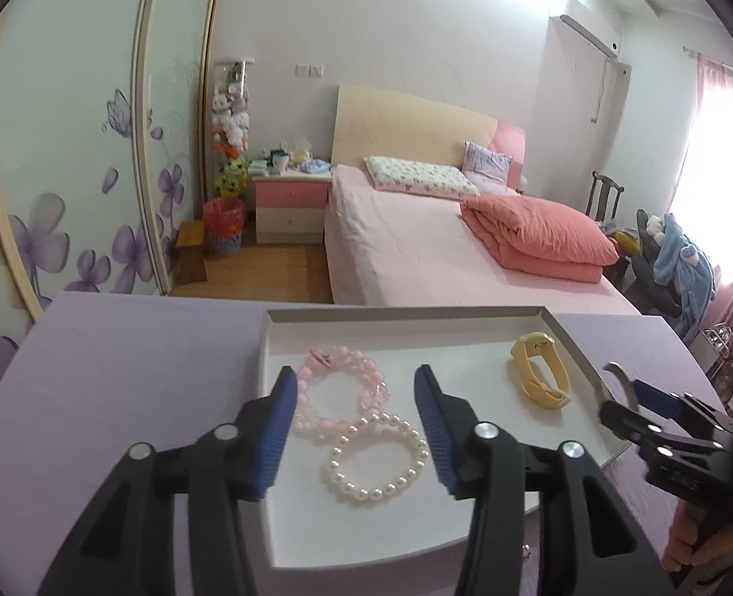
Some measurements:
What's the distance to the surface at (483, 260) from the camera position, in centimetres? Estimated at 117.4 cm.
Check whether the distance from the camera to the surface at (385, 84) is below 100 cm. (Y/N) N.
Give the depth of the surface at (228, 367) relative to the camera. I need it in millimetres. I'd estimate 239 mm.
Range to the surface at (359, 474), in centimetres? 18.4 cm.
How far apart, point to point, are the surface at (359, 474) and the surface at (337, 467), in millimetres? I get 16 mm.
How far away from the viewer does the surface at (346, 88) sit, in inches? Roughly 62.7 in from the viewpoint.
